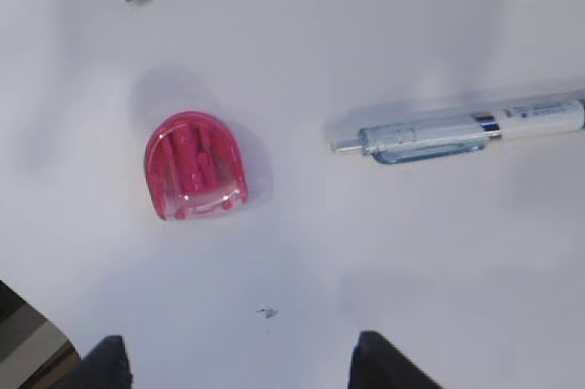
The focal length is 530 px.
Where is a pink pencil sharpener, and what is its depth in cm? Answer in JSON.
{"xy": [194, 172], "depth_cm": 19.8}
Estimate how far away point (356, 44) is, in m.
0.200
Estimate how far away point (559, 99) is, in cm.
20.6
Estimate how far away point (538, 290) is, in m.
0.232
